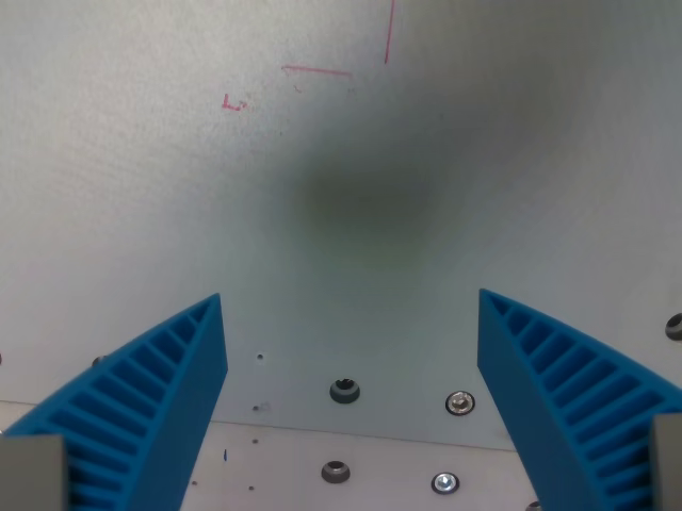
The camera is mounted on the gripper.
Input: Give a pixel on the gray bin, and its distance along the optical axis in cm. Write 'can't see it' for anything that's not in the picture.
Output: can't see it
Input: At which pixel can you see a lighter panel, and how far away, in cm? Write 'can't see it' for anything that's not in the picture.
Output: 288,468, 41.1 centimeters
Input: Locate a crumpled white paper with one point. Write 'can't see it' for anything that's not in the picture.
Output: can't see it
